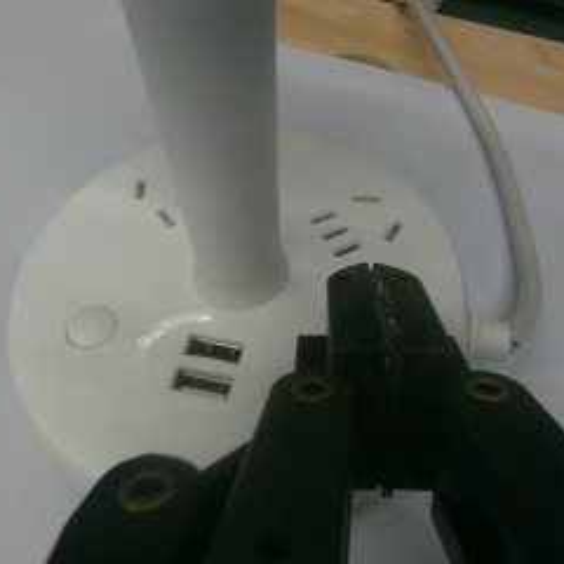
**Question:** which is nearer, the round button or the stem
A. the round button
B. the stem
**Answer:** B

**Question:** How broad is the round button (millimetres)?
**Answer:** 12 millimeters

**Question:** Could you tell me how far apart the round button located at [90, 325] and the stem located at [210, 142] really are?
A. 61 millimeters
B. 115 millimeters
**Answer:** A

